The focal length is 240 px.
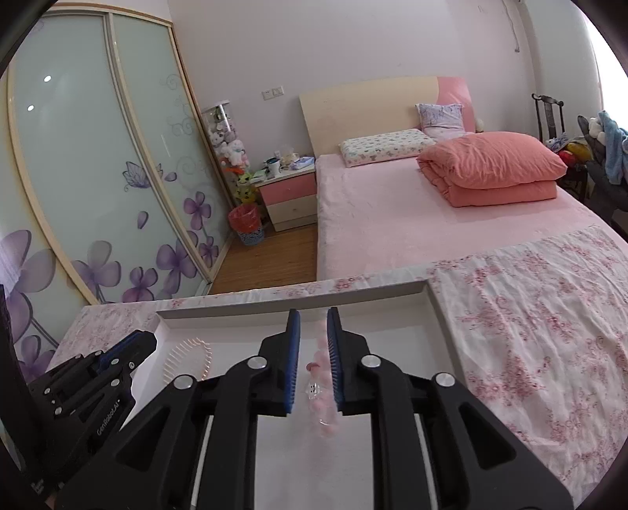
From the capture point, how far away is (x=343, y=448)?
0.13 m

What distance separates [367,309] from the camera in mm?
222

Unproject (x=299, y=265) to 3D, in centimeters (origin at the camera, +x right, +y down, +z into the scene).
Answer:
(-9.1, 7.2, 157.1)

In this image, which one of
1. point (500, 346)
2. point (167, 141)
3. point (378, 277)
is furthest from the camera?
point (167, 141)

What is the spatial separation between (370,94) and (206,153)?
145.9 cm

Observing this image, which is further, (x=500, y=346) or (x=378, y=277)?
(x=378, y=277)

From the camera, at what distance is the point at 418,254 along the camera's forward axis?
73.5 cm

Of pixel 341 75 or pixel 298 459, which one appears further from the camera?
pixel 341 75

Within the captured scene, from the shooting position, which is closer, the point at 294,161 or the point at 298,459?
the point at 298,459

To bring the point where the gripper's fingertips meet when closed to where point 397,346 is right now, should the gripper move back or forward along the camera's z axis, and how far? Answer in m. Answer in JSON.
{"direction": "forward", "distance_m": 0.062}

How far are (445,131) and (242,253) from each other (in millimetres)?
1897

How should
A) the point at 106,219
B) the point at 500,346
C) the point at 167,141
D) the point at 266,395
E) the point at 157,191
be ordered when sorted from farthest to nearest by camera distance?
the point at 167,141 > the point at 157,191 > the point at 106,219 > the point at 500,346 > the point at 266,395

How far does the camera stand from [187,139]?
1.56 m

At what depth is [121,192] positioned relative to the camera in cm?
94.5

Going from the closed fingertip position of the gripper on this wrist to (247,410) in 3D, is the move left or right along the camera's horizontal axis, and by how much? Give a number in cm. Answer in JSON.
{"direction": "left", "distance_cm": 1.9}

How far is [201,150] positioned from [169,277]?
1.13 metres

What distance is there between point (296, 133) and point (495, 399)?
82.16 inches

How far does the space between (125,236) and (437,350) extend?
134.4cm

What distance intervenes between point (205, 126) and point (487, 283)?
2233mm

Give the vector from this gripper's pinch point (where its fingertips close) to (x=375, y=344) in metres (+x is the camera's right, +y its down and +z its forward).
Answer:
(0.054, 0.043, 0.070)

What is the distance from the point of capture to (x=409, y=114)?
5.329ft

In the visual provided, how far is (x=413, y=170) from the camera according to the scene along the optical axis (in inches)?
49.85

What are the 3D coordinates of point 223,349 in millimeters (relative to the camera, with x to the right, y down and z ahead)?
(-98, 103, 235)

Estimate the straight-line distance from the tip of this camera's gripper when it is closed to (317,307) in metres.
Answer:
0.10

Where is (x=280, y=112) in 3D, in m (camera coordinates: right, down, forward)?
(-0.273, -1.177, 1.747)

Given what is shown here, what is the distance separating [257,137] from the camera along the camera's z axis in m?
1.88

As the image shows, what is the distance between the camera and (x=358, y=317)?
0.730 feet
